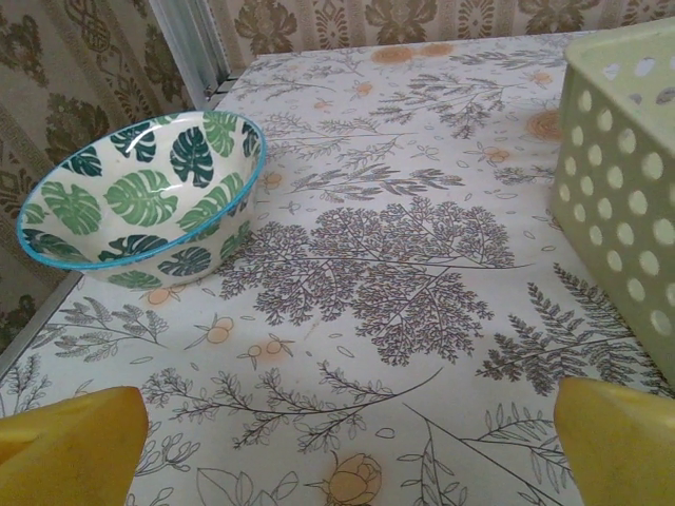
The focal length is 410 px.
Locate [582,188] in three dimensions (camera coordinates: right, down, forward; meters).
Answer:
(0.103, -0.028, 0.173)

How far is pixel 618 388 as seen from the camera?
0.084 meters

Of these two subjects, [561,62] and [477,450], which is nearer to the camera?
[477,450]

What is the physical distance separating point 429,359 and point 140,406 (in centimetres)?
11.4

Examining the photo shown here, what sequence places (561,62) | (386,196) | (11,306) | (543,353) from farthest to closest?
1. (561,62)
2. (11,306)
3. (386,196)
4. (543,353)

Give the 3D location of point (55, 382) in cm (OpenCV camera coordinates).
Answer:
(-13.5, 6.1, 19.2)

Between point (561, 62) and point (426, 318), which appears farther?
point (561, 62)

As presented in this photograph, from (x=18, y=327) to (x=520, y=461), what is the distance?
319 mm

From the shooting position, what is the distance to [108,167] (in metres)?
0.234

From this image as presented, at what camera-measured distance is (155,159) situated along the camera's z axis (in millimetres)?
247

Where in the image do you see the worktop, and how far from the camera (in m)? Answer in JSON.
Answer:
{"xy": [401, 264], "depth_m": 0.209}

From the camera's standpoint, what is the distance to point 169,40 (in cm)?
41.5

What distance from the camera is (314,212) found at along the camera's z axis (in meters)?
0.247

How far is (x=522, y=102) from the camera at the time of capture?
0.966 feet

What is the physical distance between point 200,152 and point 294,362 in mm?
142

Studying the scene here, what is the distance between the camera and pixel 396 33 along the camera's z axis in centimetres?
40.9

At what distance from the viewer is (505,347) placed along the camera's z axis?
0.557 ft

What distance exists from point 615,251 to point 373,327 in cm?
10.2
